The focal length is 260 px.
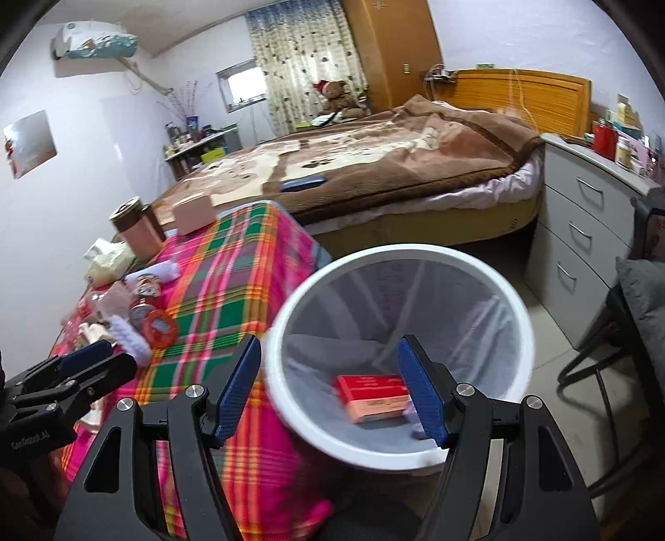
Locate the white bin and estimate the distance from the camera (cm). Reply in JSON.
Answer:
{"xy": [521, 316], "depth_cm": 17.4}

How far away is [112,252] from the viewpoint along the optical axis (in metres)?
0.443

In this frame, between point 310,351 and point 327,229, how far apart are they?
434mm

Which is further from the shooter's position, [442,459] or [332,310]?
[332,310]

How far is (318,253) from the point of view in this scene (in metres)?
0.582

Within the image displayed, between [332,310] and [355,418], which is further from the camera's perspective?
[332,310]

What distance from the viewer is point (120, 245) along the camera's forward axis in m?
0.473

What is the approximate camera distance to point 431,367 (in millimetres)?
86

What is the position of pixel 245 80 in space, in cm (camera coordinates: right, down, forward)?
(-83.0, -204.7, 200.1)

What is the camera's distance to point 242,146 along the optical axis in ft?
7.847

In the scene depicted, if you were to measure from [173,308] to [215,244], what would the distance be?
159mm

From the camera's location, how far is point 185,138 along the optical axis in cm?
209.6

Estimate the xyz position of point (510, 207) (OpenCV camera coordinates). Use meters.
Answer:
(0.553, -0.210, 0.601)

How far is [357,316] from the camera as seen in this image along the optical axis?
33.2cm

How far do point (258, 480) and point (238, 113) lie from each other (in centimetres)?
290.9

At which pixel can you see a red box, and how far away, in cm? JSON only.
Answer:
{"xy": [372, 395], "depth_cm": 26.4}

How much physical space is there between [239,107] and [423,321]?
2.812 metres

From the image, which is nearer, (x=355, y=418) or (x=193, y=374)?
(x=193, y=374)

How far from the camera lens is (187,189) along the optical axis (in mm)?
1123
